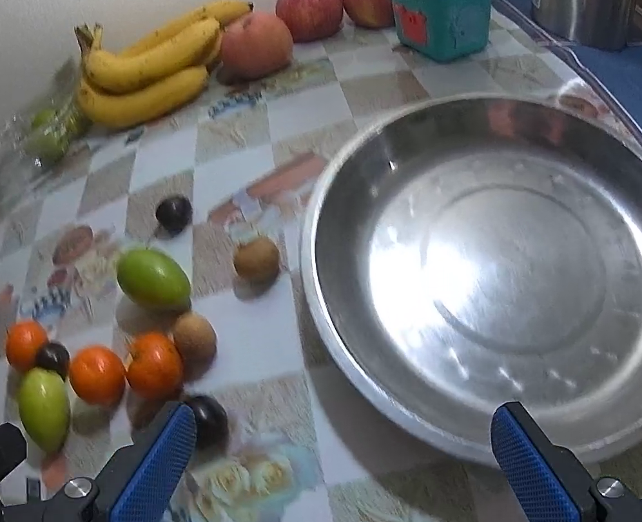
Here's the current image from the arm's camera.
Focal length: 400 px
(1) At what distance from the camera does the spot at pixel 273,17 appear?
Solution: The spot at pixel 273,17 sits about 335 millimetres away.
(2) At what distance from the camera does the spot at pixel 210,164 appear?
Solution: The spot at pixel 210,164 sits about 308 millimetres away.
(3) At what distance from the camera does the spot at pixel 251,467 appear?
Solution: The spot at pixel 251,467 sits about 179 millimetres away.
(4) At what distance from the camera does the spot at pixel 133,204 appear?
Solution: The spot at pixel 133,204 sits about 309 millimetres away.
(5) At what distance from the camera does the spot at pixel 489,379 appear?
Solution: The spot at pixel 489,379 sits about 177 millimetres away.
(6) At what distance from the camera does the spot at pixel 91,131 appear?
Solution: The spot at pixel 91,131 sits about 424 millimetres away.
(7) What is the depth value of the spot at pixel 124,278?
Solution: Roughly 229 millimetres from the viewpoint.
